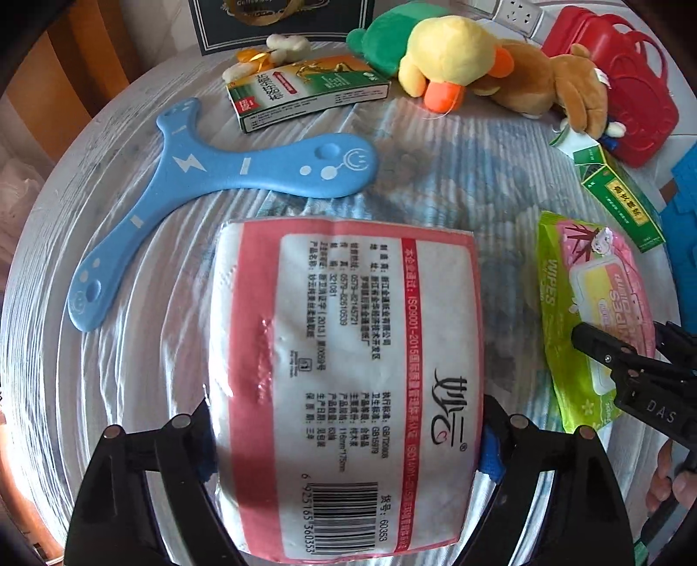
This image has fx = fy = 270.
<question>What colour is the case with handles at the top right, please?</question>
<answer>It is red.</answer>
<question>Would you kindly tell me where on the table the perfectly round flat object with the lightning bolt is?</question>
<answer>The flat object with the lightning bolt is on the left side of the table, but it is Y-shaped rather than round.</answer>
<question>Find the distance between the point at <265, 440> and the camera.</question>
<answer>2.6 in or so.</answer>
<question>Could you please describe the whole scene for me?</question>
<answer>A gripper is holding a large plastic-wrapped pack with Chinese text and a barcode over a round, covered table. Around it are small printed boxes, a pack of wipes, some plush toys and a flat item with a smiley face on it. A second gripper arm and part of a hand can be seen at the right edge.</answer>
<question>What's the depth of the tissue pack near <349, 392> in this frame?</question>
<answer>It's roughly 2.8 in from the lens.</answer>
